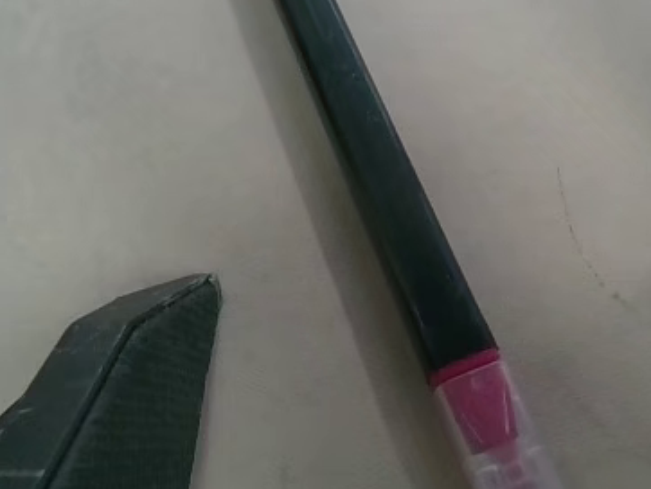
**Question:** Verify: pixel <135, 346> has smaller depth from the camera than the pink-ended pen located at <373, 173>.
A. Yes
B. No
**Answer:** A.

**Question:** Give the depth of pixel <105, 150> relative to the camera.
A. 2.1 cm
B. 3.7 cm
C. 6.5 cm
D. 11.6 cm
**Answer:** D.

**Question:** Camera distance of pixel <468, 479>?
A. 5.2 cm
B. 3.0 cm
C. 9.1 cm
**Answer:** C.

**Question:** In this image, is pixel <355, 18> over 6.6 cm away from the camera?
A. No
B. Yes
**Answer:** B.

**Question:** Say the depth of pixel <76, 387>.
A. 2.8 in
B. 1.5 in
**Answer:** A.

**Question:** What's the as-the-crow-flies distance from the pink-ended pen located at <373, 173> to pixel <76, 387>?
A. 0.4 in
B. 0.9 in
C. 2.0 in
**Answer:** C.

